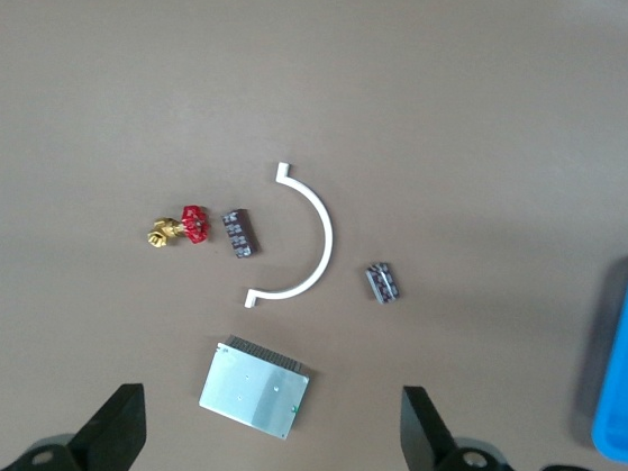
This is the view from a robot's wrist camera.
### What depth does the camera see the surface at column 132, row 243 at?
611 mm

### Along the viewing direction, how far away is the surface at column 96, row 436?
113 mm

### What's the depth of the surface at column 590, row 10 in this frame?
524 mm

### distance camera the surface at column 429, row 145
559 mm

### What is the distance between the surface at column 590, row 10 and the surface at column 96, row 436, measured point to point?
646 mm

### The surface at column 243, row 108 from the surface at column 429, row 145, distance?
246 mm

### camera to the surface at column 355, row 350 distance pls
600 mm

### camera to the surface at column 243, row 108 distance pls
574 mm

